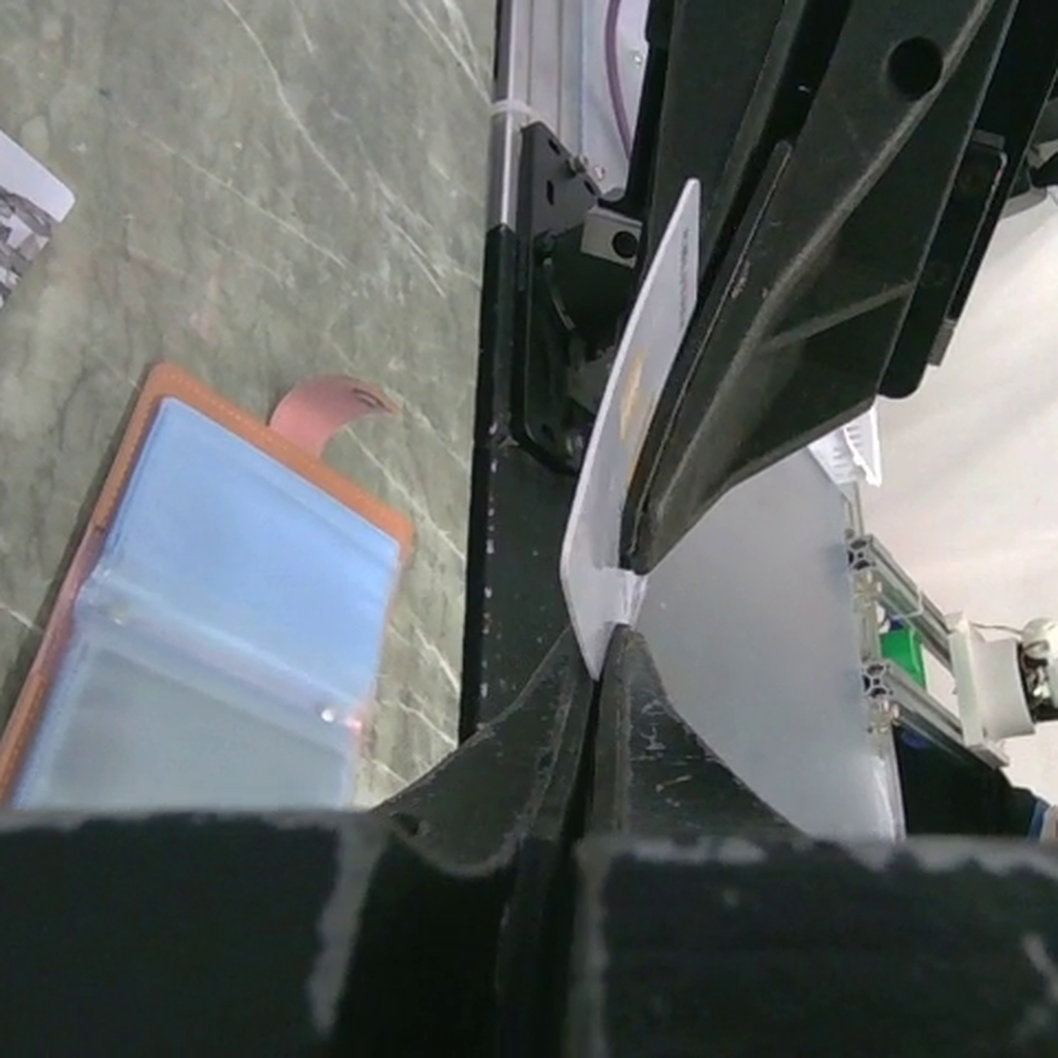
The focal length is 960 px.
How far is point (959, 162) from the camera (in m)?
0.16
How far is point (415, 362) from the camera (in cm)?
38.6
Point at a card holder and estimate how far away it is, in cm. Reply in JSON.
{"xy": [190, 706], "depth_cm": 25.3}
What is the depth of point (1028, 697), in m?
1.04
